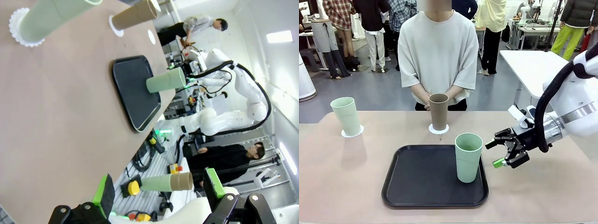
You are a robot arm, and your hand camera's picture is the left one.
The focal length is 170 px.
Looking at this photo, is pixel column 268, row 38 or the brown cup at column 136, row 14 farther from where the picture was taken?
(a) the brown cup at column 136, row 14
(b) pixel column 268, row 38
(b) pixel column 268, row 38
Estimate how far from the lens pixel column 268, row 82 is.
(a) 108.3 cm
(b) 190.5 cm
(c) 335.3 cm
(c) 335.3 cm
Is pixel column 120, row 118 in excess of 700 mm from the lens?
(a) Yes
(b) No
(b) No
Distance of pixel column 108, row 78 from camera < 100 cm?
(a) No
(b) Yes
(b) Yes
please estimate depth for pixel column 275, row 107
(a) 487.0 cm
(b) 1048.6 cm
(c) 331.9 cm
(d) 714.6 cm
(c) 331.9 cm
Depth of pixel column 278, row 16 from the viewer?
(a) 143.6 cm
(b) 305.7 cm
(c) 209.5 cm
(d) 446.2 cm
(c) 209.5 cm
